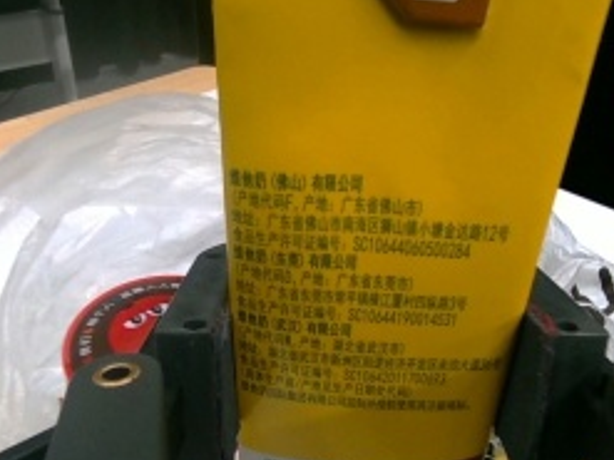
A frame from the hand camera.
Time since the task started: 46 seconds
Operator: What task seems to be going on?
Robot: The gripper seems to be grasping or handling an item near some plastic bags.
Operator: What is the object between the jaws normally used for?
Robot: It is normally used to hold a drink.
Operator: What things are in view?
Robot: A yellow carton, dark gripper jaws, plastic bags and a table.
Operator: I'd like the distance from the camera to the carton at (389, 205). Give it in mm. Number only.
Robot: 70
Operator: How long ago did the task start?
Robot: 46 seconds ago
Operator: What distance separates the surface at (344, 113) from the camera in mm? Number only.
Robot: 66
